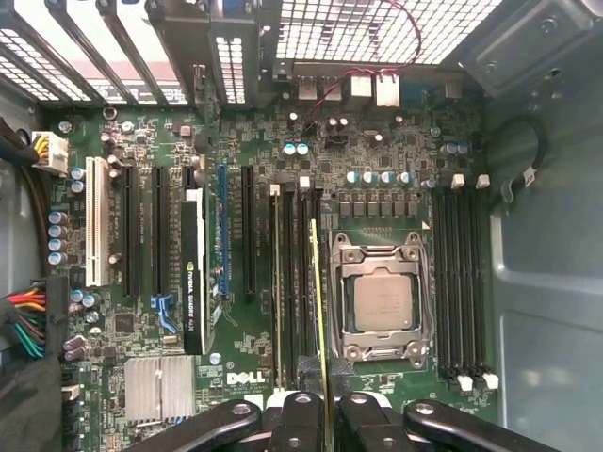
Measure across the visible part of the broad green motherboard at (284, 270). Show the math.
True size: about 26.3 cm
Opposite edges: (69, 282), (437, 263)
Size in pixels = sqrt((437 - 69)^2 + (282 - 263)^2) = 368 px
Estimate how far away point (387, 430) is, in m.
0.093
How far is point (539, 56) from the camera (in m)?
0.199
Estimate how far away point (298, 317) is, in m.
0.268
